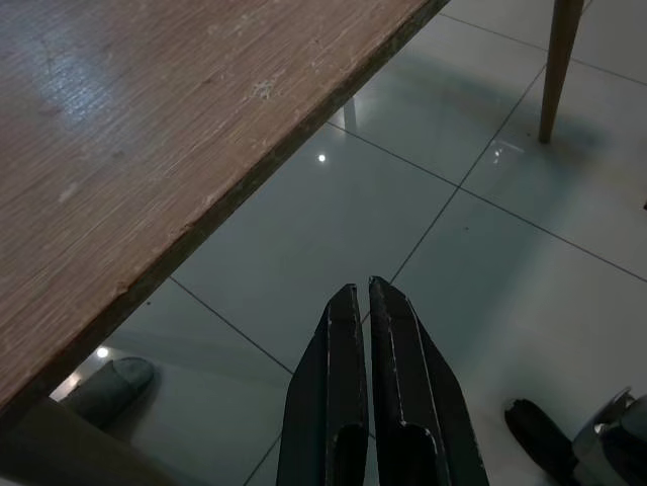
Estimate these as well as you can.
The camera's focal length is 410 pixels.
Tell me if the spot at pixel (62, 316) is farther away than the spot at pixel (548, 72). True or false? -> false
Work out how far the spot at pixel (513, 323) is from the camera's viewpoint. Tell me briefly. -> Somewhere near 79.8 centimetres.
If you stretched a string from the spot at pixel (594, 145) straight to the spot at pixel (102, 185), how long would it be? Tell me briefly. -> I'd say 107.4 centimetres.
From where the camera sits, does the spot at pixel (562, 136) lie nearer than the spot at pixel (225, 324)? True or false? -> false
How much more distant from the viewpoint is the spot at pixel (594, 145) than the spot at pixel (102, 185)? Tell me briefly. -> By about 77.3 centimetres.
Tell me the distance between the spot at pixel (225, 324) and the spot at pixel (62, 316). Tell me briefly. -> 70.7 centimetres or so.
